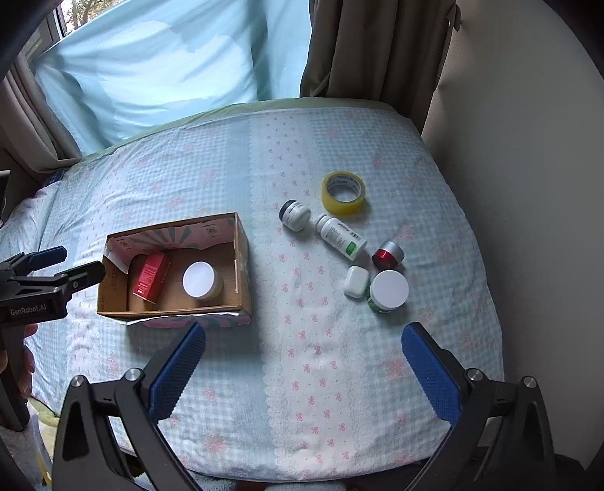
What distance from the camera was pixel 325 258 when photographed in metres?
0.46

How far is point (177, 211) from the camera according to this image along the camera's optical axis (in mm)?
505

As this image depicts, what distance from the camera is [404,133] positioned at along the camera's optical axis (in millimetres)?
628

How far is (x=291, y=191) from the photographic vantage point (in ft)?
1.71

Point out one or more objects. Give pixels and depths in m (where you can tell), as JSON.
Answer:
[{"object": "open cardboard box", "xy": [241, 261], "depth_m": 0.373}, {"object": "yellow tape roll", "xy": [344, 193], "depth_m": 0.518}, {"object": "pale blue sheet", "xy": [150, 68]}, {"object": "white lid", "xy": [389, 292], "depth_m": 0.372}, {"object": "white-lidded jar", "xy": [200, 282], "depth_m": 0.392}, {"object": "white pill bottle", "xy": [342, 236], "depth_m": 0.428}]

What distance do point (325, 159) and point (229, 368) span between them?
0.52 meters

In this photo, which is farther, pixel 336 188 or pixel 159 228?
pixel 336 188

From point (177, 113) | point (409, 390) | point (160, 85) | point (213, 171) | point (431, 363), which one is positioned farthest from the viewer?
point (177, 113)

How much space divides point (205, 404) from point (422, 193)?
66.9 cm

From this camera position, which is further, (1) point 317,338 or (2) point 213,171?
(2) point 213,171

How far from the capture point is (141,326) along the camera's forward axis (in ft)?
1.27

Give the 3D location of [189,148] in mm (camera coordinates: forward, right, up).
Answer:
(599, -336, 297)

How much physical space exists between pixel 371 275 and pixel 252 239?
253 mm

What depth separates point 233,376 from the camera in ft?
1.17

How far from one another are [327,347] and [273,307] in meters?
0.12

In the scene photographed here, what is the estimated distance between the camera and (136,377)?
5.9 centimetres

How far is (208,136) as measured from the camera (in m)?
0.62

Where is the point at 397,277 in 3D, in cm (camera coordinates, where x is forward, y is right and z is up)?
(38.2, 16.7, -5.5)
